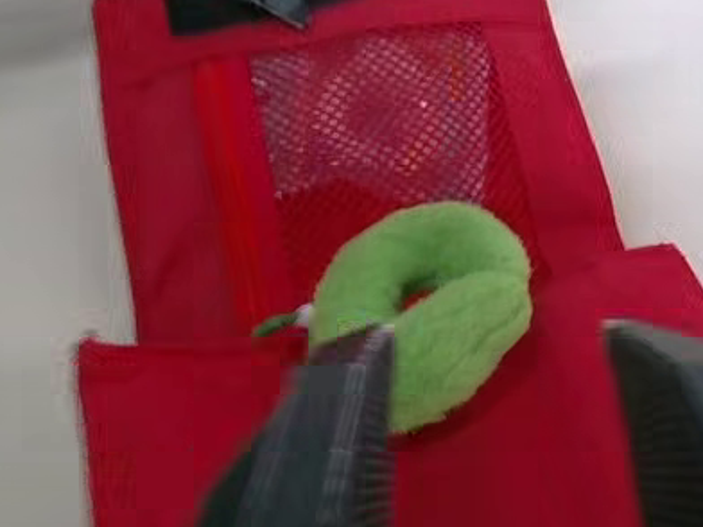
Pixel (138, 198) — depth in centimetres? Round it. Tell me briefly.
Its depth is about 27cm.

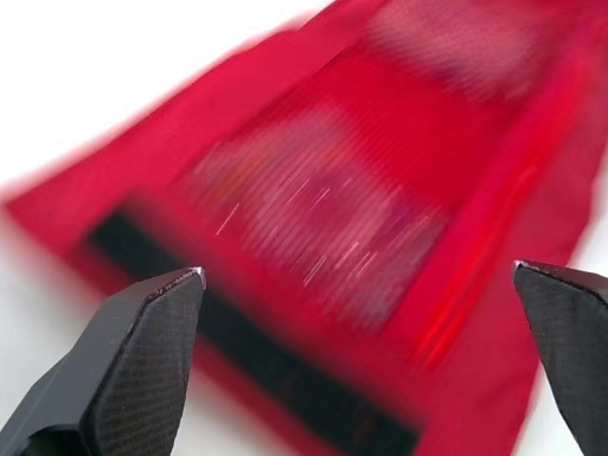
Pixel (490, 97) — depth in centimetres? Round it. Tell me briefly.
Its depth is about 23cm.

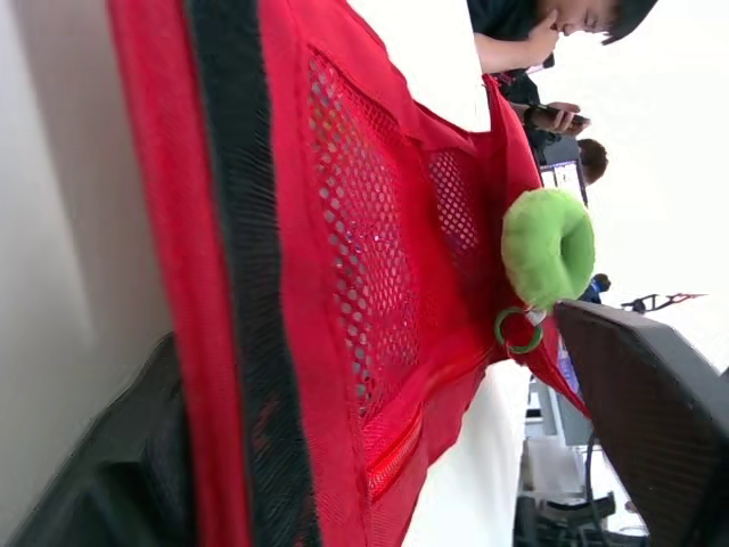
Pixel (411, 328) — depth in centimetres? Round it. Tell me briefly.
Its depth is about 15cm.

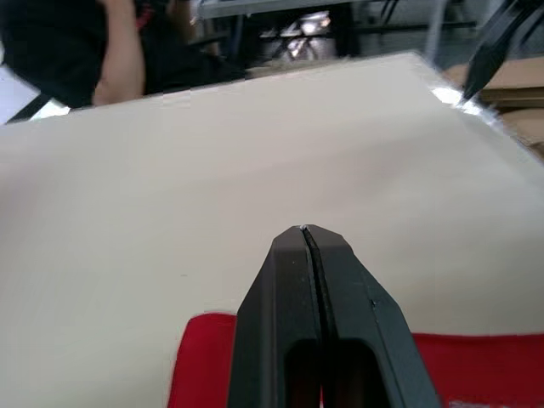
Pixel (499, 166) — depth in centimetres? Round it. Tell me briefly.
Its depth is about 30cm.

